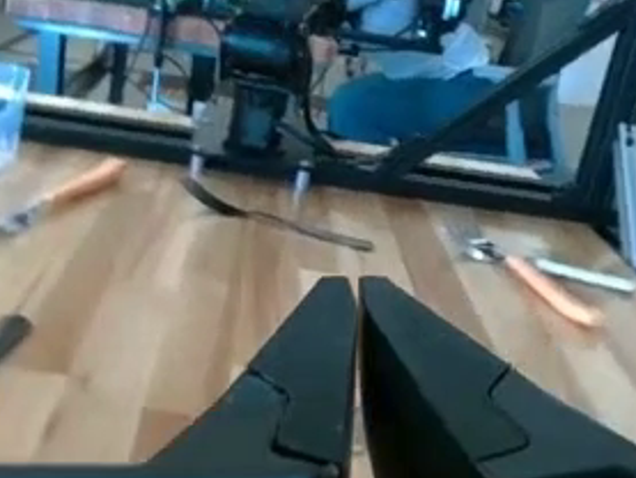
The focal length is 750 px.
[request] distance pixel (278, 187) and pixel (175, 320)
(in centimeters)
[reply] 29
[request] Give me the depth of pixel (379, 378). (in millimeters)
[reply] 89
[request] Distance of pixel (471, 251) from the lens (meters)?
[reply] 0.67
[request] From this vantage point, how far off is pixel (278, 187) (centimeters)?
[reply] 74
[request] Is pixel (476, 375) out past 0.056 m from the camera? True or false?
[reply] true
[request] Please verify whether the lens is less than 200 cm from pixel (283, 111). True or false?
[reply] true
